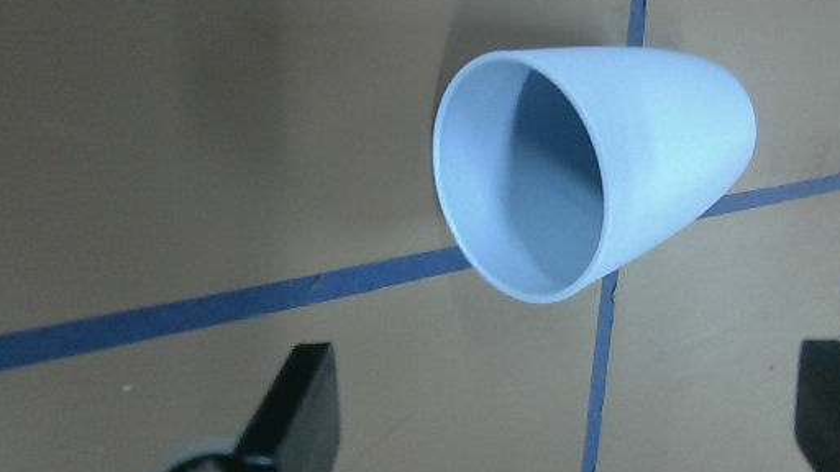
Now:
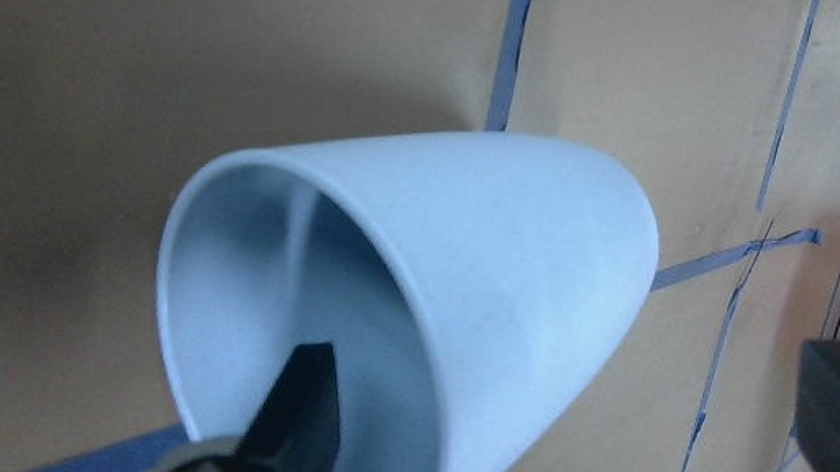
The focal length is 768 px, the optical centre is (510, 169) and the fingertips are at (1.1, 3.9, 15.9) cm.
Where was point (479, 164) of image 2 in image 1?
[628, 63]
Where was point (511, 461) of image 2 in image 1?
[650, 237]
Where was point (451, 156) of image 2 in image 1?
[610, 58]
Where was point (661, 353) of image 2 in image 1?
[800, 259]
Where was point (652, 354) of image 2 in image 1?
[790, 259]
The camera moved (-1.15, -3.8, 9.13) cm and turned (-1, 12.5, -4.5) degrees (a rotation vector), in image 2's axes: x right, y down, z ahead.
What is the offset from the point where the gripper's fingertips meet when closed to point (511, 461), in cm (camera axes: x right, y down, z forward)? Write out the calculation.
Match in image 1: (650, 237)
Lens distortion: small
With the camera's turn undone = (650, 237) rotated by (1, -12.5, 4.5) degrees = (476, 227)
Disparity in y = 227 - 461 = -234 px
Pixels from centre = 227 - 169 = 58 px
Depth = (focal length * move down - pixels from centre * move ahead) / disparity = (768 * (-3.8) - 58 * 9.13) / (-234) = (-2918.4 - 529.54) / (-234) = -3447.94 / (-234) = 14.7 cm
Right of the camera = (x - centre x) * depth / focal length = (511 - 510) * 14.7 / 768 = 0.0 cm
Down from the camera = (y - centre y) * depth / focal length = (461 - 169) * 14.7 / 768 = 5.6 cm
From the fingertips = (right, down, depth) - fingertips = (0.0, 5.6, 14.7) - (1.1, 3.9, 15.9) = (-1.1, 1.7, -1.2) cm
Would the fingertips close on that exact spot? maybe
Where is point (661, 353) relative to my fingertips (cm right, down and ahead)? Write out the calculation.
Match in image 1: (800, 259)
Lens distortion: small
With the camera's turn undone = (800, 259) rotated by (1, -12.5, 4.5) degrees = (613, 256)
Disparity in y = 256 - 353 = -97 px
Pixels from centre = 256 - 169 = 87 px
Depth = (focal length * move down - pixels from centre * move ahead) / disparity = (768 * (-3.8) - 87 * 9.13) / (-97) = (-2918.4 - 794.31) / (-97) = -3712.71 / (-97) = 38.3 cm
Right of the camera = (x - centre x) * depth / focal length = (661 - 510) * 38.3 / 768 = 7.5 cm
Down from the camera = (y - centre y) * depth / focal length = (353 - 169) * 38.3 / 768 = 9.2 cm
From the fingertips = (right, down, depth) - fingertips = (7.5, 9.2, 38.3) - (1.1, 3.9, 15.9) = (6.4, 5.3, 22.4) cm
Would the fingertips close on that exact spot? no
